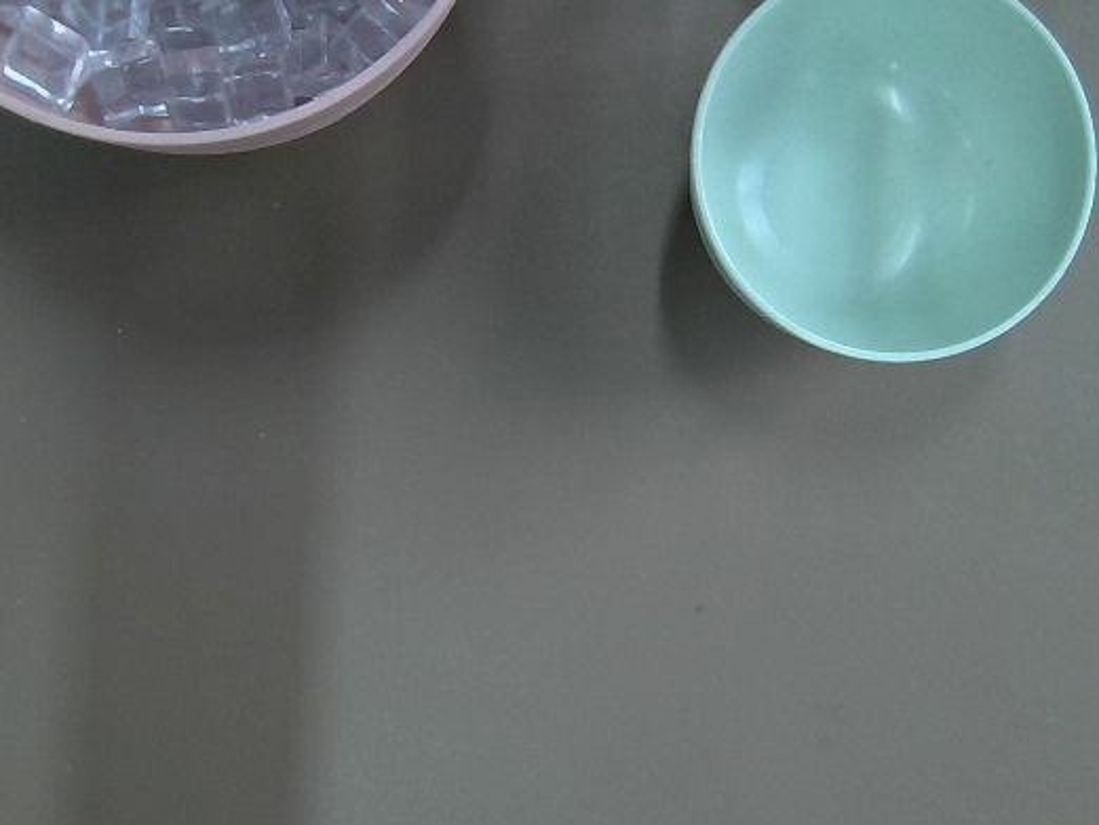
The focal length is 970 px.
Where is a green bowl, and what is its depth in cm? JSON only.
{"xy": [897, 140], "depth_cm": 36.9}
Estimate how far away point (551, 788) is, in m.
0.370
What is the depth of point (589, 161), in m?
0.375
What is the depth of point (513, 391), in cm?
37.2
